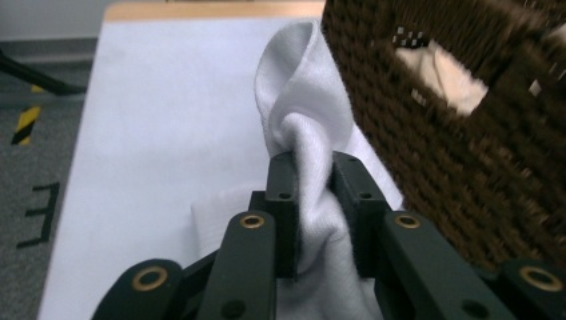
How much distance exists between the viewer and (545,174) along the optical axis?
113 mm

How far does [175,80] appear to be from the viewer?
0.841ft

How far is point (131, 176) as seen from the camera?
189 millimetres

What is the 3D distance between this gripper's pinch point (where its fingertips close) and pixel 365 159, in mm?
24

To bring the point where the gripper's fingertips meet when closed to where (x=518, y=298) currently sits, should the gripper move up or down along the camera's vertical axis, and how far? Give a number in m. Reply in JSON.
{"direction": "down", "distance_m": 0.019}

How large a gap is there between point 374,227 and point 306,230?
0.019 m

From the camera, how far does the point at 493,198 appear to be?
0.134m

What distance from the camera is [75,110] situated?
1.042 meters

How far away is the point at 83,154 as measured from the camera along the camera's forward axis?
0.197m

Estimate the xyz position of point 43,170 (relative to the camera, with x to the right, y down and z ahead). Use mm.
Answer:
(-730, 30, 874)

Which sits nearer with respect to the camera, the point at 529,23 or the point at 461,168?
the point at 529,23

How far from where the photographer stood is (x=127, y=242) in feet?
0.528

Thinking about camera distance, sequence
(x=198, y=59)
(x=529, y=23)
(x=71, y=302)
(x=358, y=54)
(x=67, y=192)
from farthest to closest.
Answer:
1. (x=198, y=59)
2. (x=358, y=54)
3. (x=67, y=192)
4. (x=71, y=302)
5. (x=529, y=23)

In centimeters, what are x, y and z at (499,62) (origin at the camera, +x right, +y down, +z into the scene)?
(8.9, -4.1, 11.8)

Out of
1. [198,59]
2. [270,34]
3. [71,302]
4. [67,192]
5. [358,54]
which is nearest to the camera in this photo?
[71,302]

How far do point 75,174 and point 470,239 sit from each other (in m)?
0.237

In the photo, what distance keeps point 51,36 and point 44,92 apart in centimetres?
29.3

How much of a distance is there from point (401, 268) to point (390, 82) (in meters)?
0.149

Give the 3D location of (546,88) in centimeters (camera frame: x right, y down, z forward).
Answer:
(9.7, -2.6, 10.6)

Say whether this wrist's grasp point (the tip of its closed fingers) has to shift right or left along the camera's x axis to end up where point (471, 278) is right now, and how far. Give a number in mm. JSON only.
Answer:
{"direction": "right", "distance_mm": 26}

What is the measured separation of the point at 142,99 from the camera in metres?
0.237

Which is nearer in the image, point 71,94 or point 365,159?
point 365,159

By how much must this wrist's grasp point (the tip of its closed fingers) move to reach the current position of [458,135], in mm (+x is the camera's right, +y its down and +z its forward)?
(78, -20, 31)

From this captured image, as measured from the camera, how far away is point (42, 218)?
0.780 m

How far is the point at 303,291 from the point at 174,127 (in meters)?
0.173

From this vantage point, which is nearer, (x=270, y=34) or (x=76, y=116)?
(x=270, y=34)

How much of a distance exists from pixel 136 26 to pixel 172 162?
20.2cm
